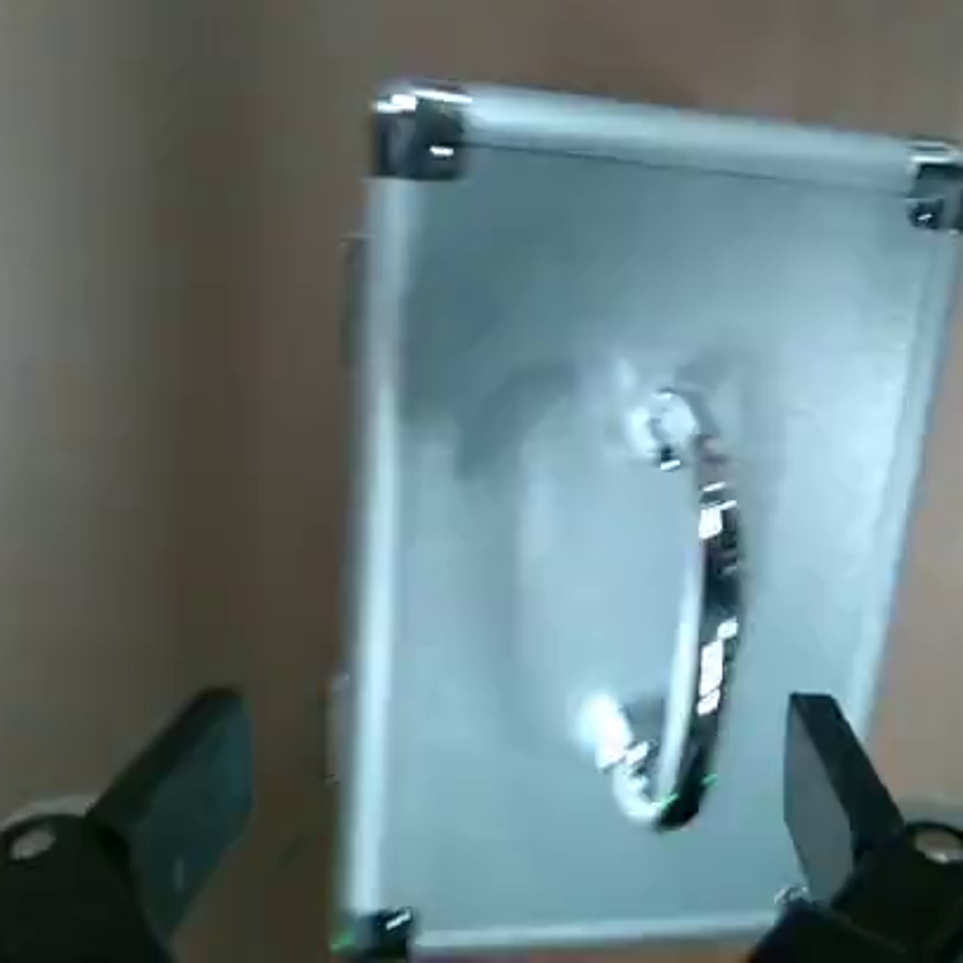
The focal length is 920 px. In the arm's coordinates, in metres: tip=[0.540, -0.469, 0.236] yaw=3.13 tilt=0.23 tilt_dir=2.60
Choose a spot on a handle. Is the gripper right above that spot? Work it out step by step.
Handle: at (652, 744)
Where the gripper would land: (480, 538)
Error right in the image ~ 0.044 m
Error up in the image ~ -0.059 m
Image right, in the arm's axes = (cos(yaw), sin(yaw)) = (cos(3.13), sin(3.13)) = (-1.000, 0.012)
Image up, in the arm's axes = (-sin(yaw), cos(yaw)) = (-0.012, -1.000)
Move = error right * image right + error up * image up = 0.044 * (-1.000, 0.012) + (-0.059) * (-0.012, -1.000) = (-0.043, 0.060) m
Target = tip + move = (0.540, -0.469) + (-0.043, 0.060) = (0.497, -0.409) m
Length of the move = sqrt((-0.043)**2 + 0.060**2) = 0.074 m
Lined up (within 0.02 m)? 0.074 >= 0.02, so no
